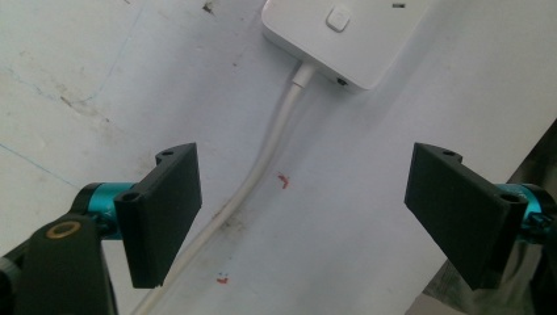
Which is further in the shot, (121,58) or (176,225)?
(121,58)

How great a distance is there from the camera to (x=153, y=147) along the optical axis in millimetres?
215

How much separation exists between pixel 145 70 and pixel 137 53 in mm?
13

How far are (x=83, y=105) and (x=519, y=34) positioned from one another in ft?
1.053

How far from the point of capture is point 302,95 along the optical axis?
0.685 feet

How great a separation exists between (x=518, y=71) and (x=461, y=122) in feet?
0.173

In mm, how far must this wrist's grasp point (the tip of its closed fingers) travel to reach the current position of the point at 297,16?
111

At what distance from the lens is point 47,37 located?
0.672ft

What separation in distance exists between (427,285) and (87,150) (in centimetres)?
28.9

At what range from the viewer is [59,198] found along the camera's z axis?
0.222 metres

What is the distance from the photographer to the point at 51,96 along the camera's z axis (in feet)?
0.691

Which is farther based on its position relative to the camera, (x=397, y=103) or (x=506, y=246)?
(x=397, y=103)

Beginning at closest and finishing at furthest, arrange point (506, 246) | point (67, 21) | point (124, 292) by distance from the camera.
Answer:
1. point (506, 246)
2. point (67, 21)
3. point (124, 292)

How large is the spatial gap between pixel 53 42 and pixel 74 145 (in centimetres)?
7.5

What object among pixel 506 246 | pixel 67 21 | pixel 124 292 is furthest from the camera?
pixel 124 292

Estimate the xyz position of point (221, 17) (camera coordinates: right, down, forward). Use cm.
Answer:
(-4.1, -10.0, 20.2)

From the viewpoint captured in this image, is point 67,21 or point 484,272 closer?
point 484,272

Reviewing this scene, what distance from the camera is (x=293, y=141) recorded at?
21.4 cm

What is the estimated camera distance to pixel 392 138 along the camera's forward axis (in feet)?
0.697

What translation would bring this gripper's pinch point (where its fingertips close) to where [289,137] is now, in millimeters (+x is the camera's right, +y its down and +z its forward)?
(-1, -23, 100)

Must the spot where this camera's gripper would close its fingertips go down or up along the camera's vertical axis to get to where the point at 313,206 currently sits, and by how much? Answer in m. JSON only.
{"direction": "down", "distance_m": 0.030}

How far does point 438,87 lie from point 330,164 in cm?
9.6

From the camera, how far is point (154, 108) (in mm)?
211

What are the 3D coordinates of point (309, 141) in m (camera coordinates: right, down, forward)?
(0.023, -0.012, 0.213)

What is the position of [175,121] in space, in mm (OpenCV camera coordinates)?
(-77, -27, 212)

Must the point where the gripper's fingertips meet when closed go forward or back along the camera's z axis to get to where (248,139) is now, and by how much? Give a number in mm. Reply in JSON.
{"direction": "forward", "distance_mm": 100}

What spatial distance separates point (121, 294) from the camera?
0.233 meters
